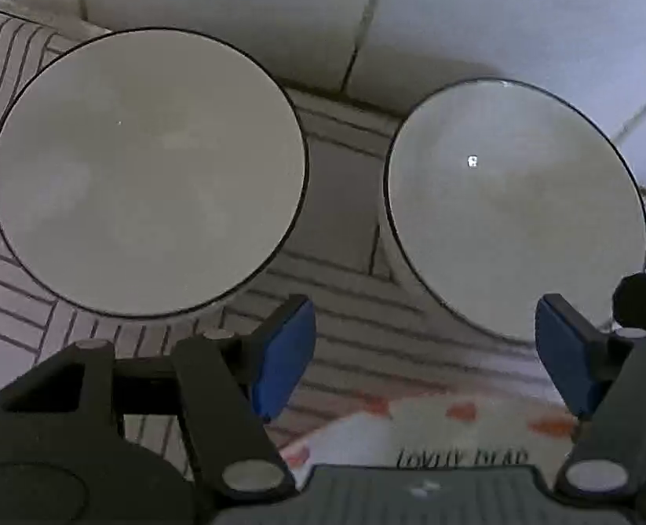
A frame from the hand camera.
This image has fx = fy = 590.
Which is closer: the surface at (9, 31), the surface at (461, 426)? The surface at (461, 426) is nearer.
At what distance from the camera does the surface at (68, 239) appear? The surface at (68, 239) sits about 205 millimeters away.
Depth reading at the surface at (247, 466)? Approximately 68 millimeters.
What's the straight distance from the surface at (461, 426) over to the surface at (68, 239)? About 156 millimeters, straight-line.
